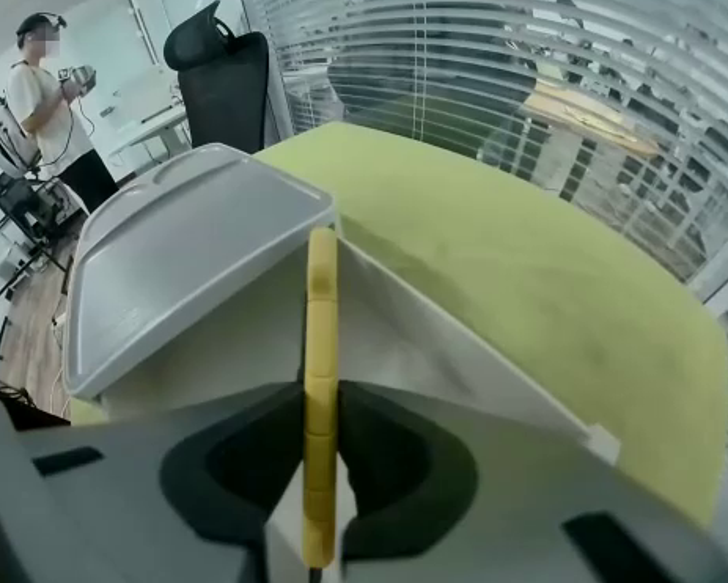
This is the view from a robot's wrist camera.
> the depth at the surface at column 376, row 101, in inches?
15.6
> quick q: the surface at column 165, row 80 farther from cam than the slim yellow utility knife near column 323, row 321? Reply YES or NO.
YES.
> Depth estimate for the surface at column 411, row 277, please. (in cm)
20.6
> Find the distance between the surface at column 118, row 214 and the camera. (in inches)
5.8
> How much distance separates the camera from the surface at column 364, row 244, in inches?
9.0
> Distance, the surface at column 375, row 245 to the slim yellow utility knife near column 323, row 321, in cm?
13.7
